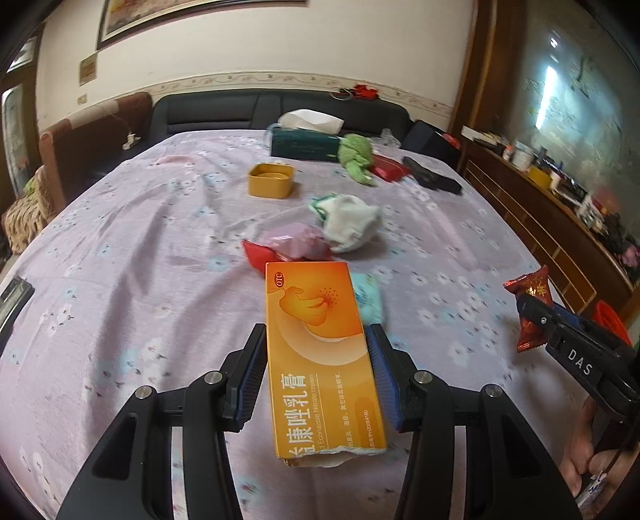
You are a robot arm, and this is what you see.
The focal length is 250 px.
Input: Is pixel 454,97 less than 60 centimetres away from where the picture was taken?
Output: no
Input: Find out if the orange ointment box near 320,360 is farther than 6.2 centimetres from the camera
Output: yes
Input: Tell me which of pixel 488,332 and pixel 189,231 sits nearer to the lens.
Output: pixel 488,332
Input: Hey, which is nearer the camera, pixel 338,319 or pixel 183,129?
Output: pixel 338,319
